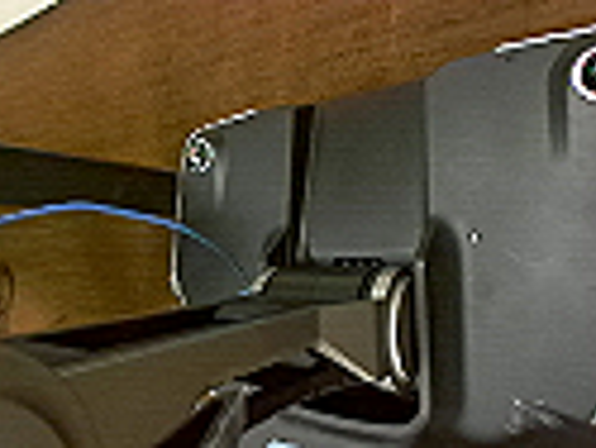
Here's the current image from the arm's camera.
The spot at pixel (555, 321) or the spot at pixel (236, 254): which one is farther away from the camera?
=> spot at pixel (236, 254)
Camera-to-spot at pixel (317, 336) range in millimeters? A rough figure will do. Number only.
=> 333
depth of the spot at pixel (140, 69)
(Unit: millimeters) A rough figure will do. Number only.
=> 1134
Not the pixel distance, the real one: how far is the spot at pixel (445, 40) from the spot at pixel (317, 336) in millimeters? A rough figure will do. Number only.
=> 548
